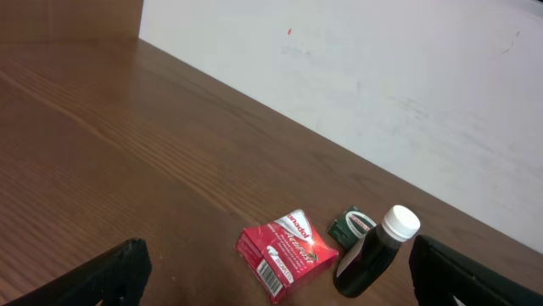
Measure how far the red Panadol box at (284,253) sits above or below the gripper's centerline in the wrist view. In mm, please. Format: JSON Count down as positive.
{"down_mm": 132}

Estimate the left/right move needed to align the gripper with the small green packet at (351,224). In mm, please. Format: JSON Count right as positive.
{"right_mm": 103}

How far are the tips of the gripper jaws from the white cap at (401,223) (mm)? Format: JSON
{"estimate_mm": 204}

If the gripper were to line up with the red Panadol box at (284,253), would it shift left or right? Format: JSON
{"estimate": "right"}

From the fingertips, how far forward (along the gripper axis) is the red Panadol box at (284,253) (mm)? Format: JSON
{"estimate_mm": 127}

Give me the depth of the small green packet at (351,224). In mm, please. Format: JSON
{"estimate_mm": 361}

